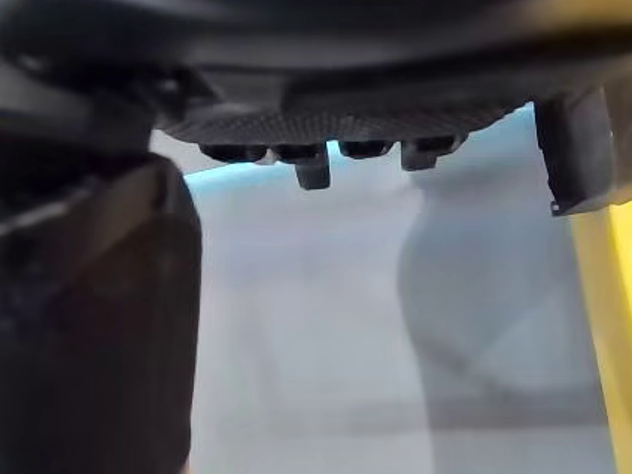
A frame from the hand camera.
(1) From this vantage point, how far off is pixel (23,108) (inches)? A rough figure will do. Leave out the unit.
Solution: 2
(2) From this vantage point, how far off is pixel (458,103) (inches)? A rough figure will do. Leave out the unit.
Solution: 3
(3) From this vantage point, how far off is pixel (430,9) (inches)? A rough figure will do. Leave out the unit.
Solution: 2
